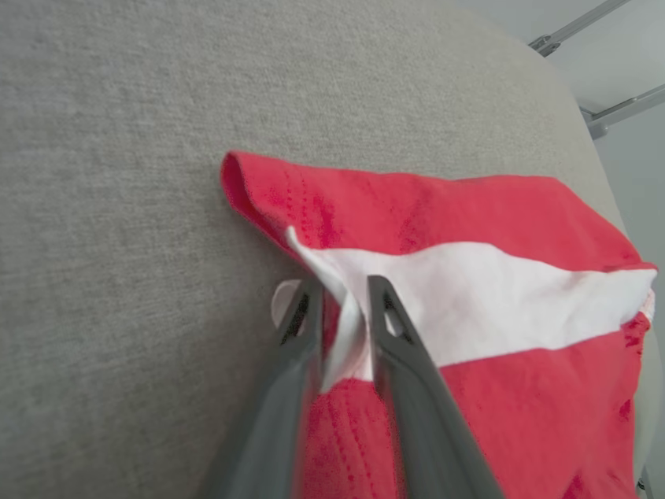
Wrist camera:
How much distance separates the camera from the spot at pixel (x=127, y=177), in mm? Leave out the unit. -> 101
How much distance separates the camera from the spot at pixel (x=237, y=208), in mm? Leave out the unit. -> 114
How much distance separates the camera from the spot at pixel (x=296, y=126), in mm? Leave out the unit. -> 143
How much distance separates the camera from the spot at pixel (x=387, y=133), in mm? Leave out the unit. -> 178
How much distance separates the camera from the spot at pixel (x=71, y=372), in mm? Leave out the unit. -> 82
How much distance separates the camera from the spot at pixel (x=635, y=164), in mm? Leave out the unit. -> 866
